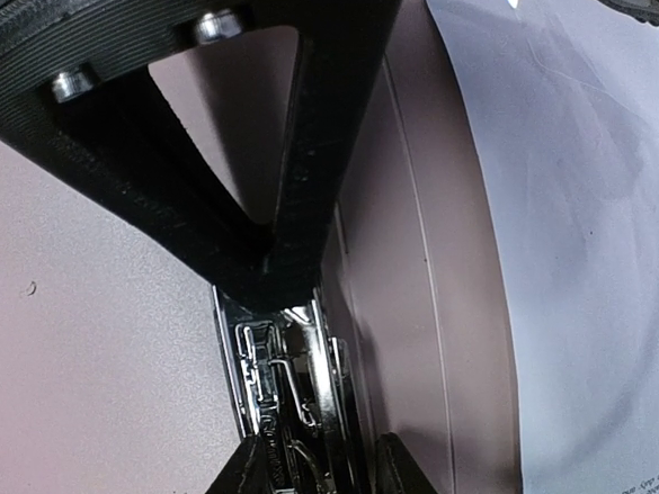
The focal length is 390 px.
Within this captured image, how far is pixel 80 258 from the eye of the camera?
99mm

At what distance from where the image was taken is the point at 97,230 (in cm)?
9.9

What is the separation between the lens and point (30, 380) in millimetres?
98

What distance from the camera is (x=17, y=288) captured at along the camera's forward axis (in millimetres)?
100

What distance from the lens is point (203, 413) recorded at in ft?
0.309

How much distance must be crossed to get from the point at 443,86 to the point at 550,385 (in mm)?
85

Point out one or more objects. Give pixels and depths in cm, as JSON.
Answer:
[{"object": "clip", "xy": [292, 379], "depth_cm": 9.0}]

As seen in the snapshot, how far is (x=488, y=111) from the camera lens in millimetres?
92

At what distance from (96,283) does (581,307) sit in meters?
0.136

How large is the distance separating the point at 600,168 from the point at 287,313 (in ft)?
0.312

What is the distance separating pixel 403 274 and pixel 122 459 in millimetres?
101

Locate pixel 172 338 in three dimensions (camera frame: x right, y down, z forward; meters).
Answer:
(-0.042, 0.024, 0.096)

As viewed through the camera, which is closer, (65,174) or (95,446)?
(65,174)

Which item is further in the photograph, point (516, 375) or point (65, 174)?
point (516, 375)

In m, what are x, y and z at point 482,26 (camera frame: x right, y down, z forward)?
(0.045, -0.064, 0.094)

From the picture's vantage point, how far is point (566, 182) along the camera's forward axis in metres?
0.090

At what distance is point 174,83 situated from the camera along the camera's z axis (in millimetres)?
99
